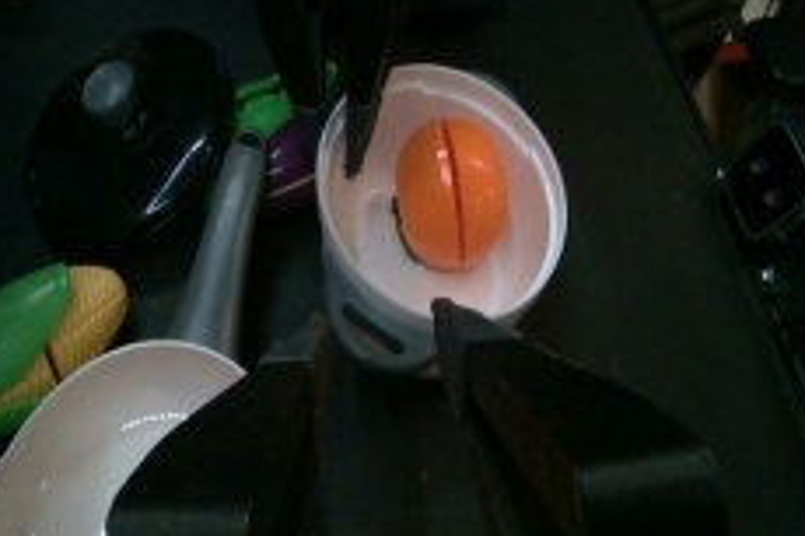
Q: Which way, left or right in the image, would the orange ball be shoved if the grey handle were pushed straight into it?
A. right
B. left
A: A
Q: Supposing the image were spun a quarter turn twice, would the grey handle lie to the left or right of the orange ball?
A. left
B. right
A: B
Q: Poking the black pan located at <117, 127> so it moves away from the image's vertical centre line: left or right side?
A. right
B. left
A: A
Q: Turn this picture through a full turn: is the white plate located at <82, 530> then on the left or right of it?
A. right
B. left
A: B
